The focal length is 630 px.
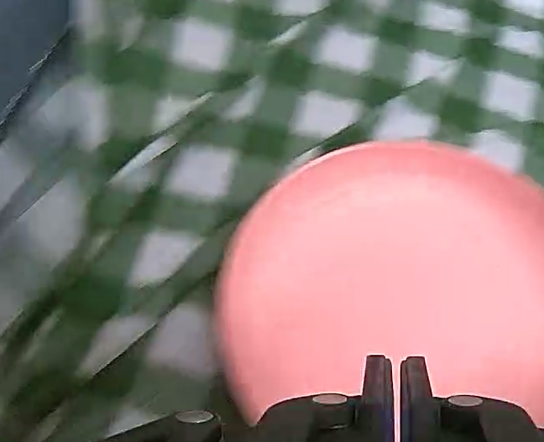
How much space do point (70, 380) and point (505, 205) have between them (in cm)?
24.4

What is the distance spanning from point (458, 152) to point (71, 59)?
233mm

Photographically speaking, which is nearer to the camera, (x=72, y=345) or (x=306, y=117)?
(x=72, y=345)

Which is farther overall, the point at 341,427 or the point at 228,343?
the point at 228,343

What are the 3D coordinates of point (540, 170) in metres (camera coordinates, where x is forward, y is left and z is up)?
(0.368, -0.169, 0.032)

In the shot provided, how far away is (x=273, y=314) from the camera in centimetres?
29.3

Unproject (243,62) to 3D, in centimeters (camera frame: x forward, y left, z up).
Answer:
(39.0, 2.0, 10.0)

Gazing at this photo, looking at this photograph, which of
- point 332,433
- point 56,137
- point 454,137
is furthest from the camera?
point 454,137

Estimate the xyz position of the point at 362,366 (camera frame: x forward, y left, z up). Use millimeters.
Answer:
(286, -41, -69)

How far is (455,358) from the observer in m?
0.292

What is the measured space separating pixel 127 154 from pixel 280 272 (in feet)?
0.335

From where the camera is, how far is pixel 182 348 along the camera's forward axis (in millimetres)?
289

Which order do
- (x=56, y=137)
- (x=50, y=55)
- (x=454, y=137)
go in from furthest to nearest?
(x=454, y=137) > (x=50, y=55) > (x=56, y=137)

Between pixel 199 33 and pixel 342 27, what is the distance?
0.096m

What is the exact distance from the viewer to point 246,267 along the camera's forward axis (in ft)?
0.963

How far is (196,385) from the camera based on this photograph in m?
0.281

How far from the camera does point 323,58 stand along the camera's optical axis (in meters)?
0.396

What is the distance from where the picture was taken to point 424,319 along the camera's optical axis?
0.995ft

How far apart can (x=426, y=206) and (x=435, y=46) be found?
0.141 meters

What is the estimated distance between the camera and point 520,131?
38.3cm

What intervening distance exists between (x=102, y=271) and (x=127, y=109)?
0.314 ft

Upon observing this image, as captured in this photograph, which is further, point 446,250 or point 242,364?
point 446,250

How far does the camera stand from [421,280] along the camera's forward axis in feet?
1.032
